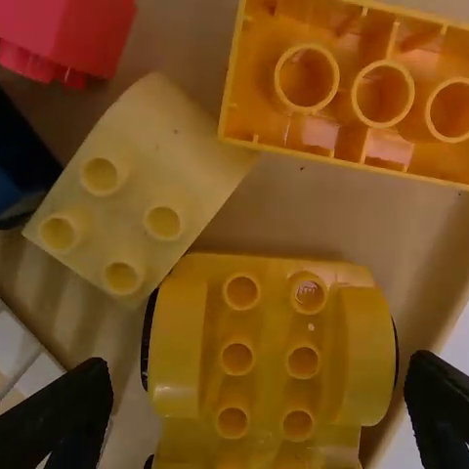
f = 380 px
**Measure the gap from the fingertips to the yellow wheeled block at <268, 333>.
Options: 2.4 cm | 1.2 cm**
1.2 cm

